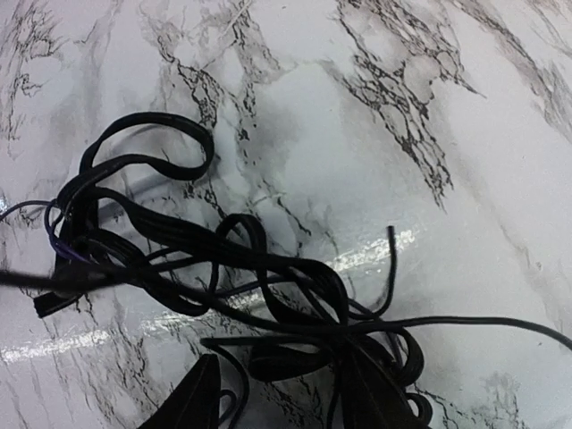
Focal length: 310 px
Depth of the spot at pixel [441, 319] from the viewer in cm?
Around 9.6 centimetres.
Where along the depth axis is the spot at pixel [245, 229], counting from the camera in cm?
Around 10.6 centimetres.
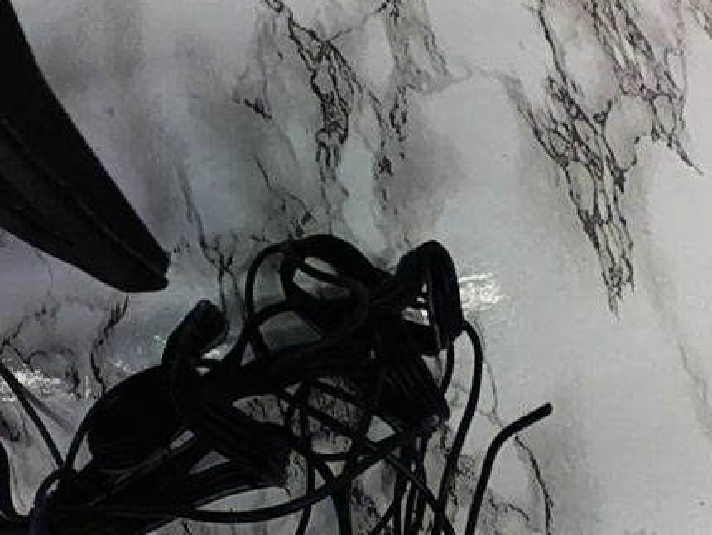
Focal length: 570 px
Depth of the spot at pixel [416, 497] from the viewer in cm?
Around 14.2 centimetres.
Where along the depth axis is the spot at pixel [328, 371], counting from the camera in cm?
Around 12.1 centimetres.
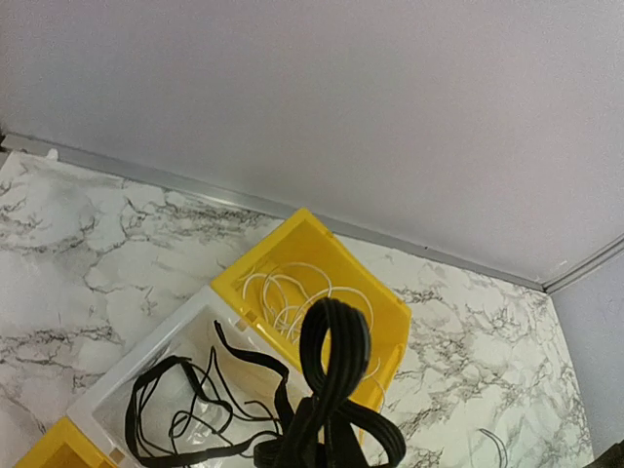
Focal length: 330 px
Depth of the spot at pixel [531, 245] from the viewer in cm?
Around 56.3 centimetres.
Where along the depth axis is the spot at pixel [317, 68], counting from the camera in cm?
Around 26.2 centimetres.
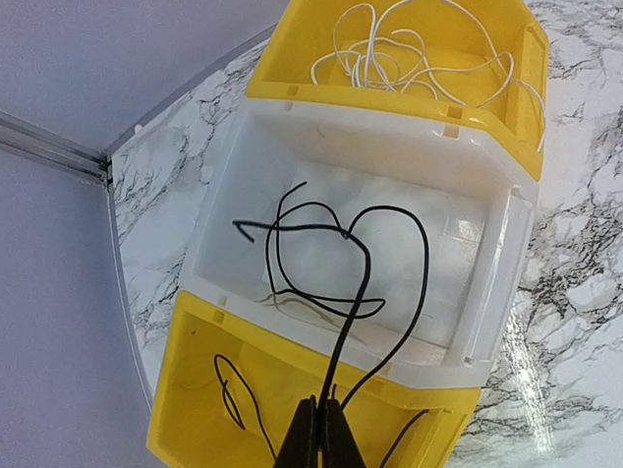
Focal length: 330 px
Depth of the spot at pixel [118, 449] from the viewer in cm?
Around 26.0 centimetres.
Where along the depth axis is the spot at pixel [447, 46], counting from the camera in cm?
Around 21.8 centimetres.
